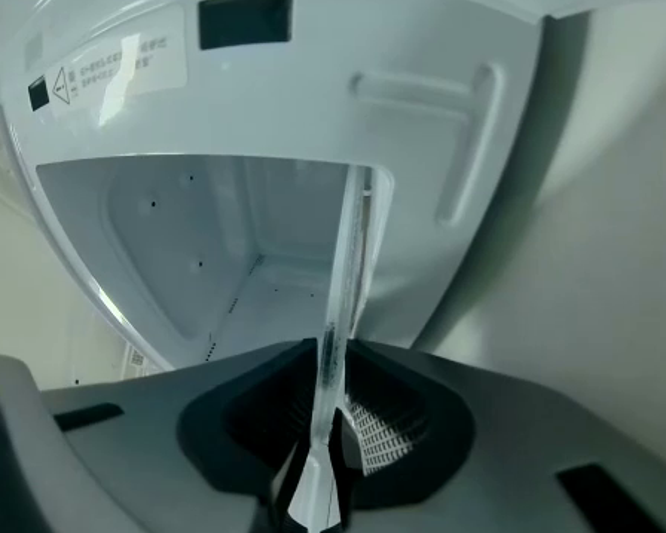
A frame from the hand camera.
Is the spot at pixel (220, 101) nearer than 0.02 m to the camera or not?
no
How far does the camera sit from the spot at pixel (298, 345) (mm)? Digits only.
102
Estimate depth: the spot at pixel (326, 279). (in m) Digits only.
0.410
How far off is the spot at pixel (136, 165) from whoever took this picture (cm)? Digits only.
13.4
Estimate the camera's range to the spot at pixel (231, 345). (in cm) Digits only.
29.4
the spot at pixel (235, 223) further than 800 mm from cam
no
